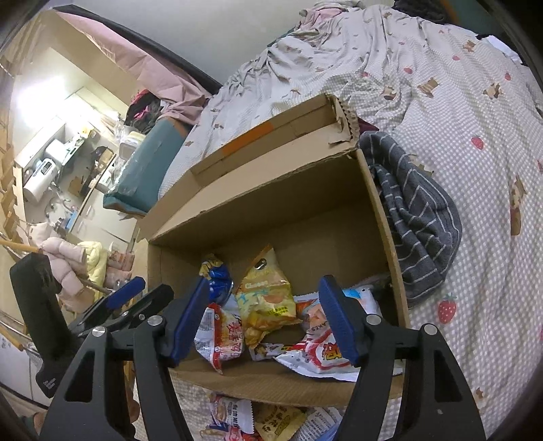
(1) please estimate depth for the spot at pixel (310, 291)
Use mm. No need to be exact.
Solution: Roughly 224 millimetres.
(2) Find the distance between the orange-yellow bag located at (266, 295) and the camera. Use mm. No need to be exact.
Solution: Roughly 206 millimetres.
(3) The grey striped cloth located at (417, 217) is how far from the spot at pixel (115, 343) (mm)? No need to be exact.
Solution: Roughly 236 millimetres.
